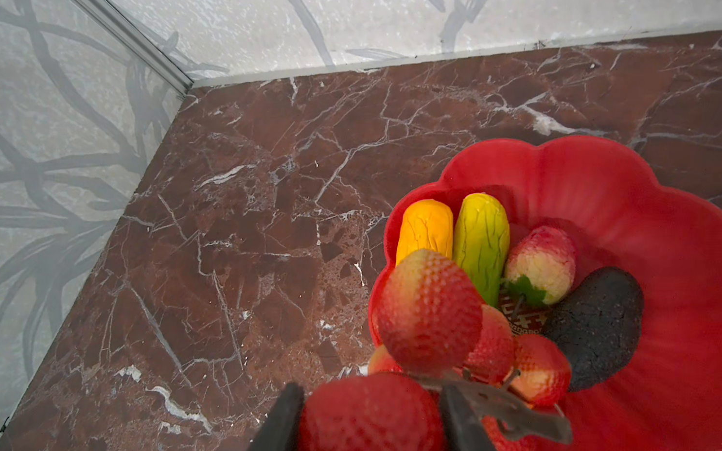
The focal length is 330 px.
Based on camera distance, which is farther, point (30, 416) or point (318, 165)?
point (30, 416)

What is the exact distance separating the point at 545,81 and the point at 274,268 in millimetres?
375

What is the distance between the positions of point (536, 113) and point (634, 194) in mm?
136

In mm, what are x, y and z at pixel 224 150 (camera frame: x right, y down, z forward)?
(-229, -118, 555)

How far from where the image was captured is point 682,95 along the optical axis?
11.50 inches

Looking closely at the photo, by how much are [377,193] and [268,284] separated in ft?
0.557

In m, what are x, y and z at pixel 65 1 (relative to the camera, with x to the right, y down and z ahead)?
(-0.508, -0.364, 0.563)

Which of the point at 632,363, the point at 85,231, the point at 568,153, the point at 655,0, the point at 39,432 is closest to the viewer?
the point at 632,363

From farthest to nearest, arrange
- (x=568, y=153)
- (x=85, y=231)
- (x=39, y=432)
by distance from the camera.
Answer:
(x=85, y=231)
(x=39, y=432)
(x=568, y=153)

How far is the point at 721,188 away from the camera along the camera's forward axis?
0.256 meters

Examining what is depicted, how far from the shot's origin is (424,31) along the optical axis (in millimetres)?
441

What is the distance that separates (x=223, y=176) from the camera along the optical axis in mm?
530

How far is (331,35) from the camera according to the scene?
1.644ft

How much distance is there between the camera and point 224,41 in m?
0.592

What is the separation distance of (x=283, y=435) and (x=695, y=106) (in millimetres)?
407

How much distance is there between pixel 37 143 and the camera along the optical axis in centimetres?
56.5

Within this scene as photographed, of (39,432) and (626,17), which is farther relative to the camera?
(39,432)

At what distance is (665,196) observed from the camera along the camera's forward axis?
0.230 metres

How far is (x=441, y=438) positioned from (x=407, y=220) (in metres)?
0.219

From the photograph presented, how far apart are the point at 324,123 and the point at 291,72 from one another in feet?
0.508

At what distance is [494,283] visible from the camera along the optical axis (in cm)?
26.5

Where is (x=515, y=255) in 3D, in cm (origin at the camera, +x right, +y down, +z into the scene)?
(12.3, 2.2, 26.1)
